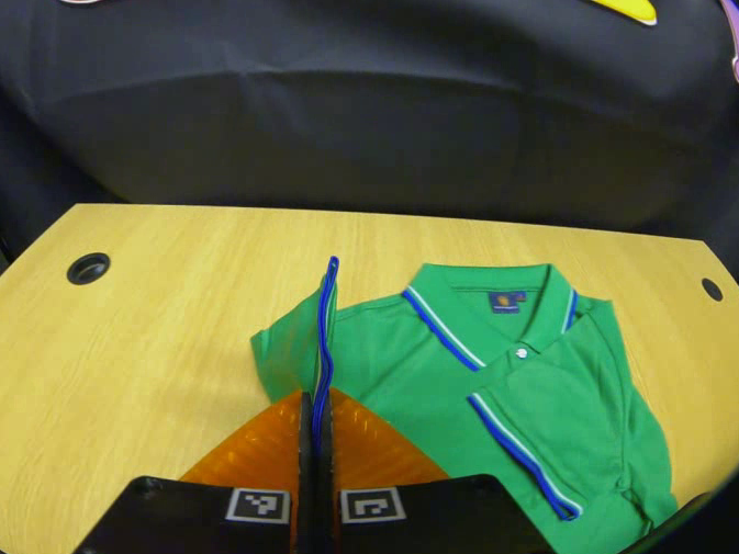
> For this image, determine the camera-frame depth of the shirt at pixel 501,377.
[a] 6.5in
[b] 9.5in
[b]
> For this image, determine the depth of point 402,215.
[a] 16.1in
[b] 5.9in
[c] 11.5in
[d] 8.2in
[a]
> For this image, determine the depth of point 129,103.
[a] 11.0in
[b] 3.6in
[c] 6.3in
[a]
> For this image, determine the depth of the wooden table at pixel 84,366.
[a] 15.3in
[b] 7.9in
[b]
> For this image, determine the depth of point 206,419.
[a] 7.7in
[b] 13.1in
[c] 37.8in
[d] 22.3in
[a]
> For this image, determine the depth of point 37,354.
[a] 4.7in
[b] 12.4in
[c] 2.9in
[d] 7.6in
[d]
